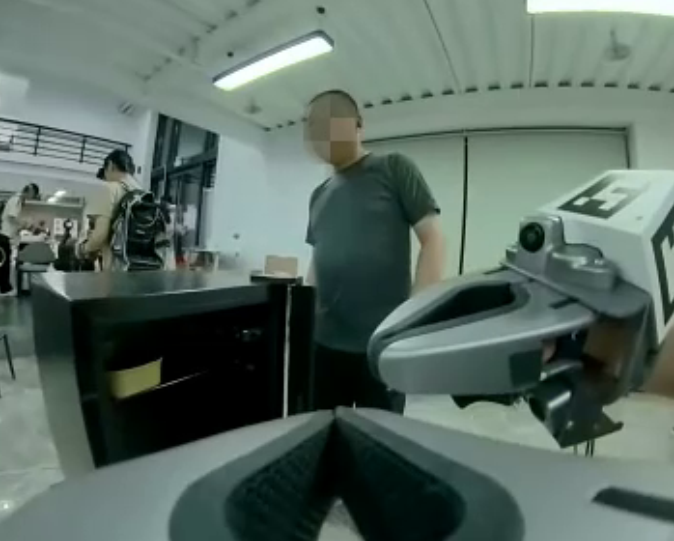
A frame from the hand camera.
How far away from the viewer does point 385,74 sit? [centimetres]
roughly 269.5 cm
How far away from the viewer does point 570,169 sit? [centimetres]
roughly 263.0 cm
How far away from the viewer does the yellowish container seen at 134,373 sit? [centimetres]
roughly 40.9 cm
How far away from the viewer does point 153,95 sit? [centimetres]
roughly 276.0 cm
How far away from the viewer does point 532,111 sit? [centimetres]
roughly 257.6 cm
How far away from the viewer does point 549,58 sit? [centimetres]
roughly 195.9 cm
